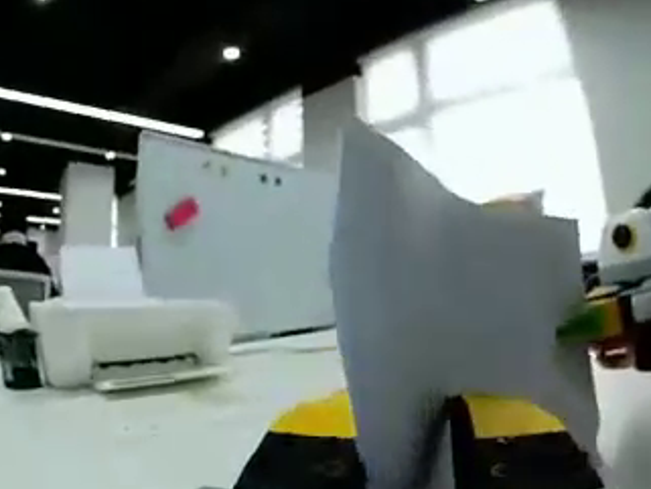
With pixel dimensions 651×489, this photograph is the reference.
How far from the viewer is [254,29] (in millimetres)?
3028

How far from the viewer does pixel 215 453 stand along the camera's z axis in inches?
16.35

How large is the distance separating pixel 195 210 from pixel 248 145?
3.164m

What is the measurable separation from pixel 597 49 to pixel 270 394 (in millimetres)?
2667

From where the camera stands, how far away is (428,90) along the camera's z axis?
2.888 metres

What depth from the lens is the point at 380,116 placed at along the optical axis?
3.159 metres

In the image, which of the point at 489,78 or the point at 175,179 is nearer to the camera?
the point at 175,179

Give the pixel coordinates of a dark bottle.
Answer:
(19, 352)

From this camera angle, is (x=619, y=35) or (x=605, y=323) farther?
(x=619, y=35)

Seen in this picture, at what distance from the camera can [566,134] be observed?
2236 mm

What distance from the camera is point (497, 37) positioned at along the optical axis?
253.1 cm

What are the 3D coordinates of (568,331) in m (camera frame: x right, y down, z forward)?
(0.161, 0.064, 0.253)

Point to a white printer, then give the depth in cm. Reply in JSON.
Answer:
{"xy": [126, 339], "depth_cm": 73.0}

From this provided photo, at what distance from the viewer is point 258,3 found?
2.720 m

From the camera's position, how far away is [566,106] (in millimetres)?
2228

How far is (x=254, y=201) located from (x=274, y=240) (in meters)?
0.150

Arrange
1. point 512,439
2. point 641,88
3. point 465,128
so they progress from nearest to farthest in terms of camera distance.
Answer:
point 512,439, point 641,88, point 465,128

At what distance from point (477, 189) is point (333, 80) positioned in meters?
1.659

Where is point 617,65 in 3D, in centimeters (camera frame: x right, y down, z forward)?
(174.1, -106.3, 197.9)
